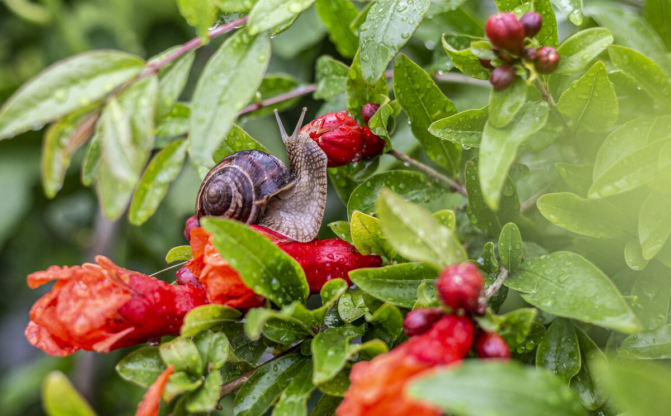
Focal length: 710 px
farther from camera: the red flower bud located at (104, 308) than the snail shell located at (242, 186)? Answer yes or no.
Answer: no
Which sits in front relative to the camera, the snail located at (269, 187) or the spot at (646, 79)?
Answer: spot at (646, 79)
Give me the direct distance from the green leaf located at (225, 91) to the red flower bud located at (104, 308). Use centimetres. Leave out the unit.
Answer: 6.2
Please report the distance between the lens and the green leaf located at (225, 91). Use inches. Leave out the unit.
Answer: 6.9
